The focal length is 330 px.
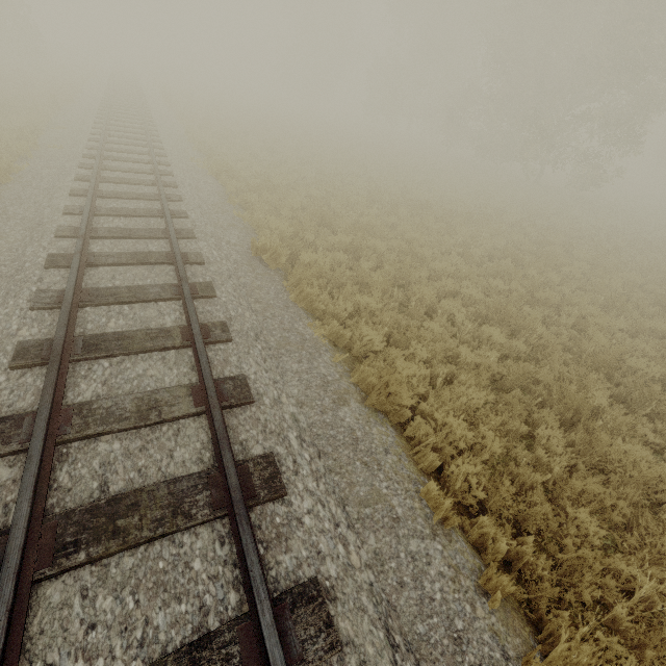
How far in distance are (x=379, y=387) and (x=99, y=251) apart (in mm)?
5741

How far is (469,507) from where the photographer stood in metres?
4.25

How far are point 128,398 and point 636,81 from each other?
30.3 metres

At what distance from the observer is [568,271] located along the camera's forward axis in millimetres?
11289

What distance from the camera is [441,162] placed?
2764cm

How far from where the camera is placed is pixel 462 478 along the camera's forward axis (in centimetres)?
393

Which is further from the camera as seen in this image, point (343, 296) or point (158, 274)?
point (343, 296)

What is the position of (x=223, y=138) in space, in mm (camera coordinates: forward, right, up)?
(18500, -6099, 10782)

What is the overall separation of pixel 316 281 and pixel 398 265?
8.66 feet

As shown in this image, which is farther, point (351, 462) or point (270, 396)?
point (270, 396)

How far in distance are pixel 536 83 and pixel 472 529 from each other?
32971mm

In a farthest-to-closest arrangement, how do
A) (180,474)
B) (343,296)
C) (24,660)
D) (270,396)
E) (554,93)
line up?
(554,93), (343,296), (270,396), (180,474), (24,660)

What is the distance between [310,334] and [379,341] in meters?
1.54

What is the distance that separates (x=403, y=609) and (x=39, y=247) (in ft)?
25.4

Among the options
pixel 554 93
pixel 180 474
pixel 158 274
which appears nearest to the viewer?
pixel 180 474

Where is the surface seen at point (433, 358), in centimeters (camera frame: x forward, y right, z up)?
(628, 189, -48)

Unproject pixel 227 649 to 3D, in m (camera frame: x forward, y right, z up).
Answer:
(2.31, -0.73, -2.20)

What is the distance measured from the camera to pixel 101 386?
153 inches

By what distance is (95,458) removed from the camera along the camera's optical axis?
3.22 metres

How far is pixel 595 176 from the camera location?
24.2 meters

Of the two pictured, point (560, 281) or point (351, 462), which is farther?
point (560, 281)
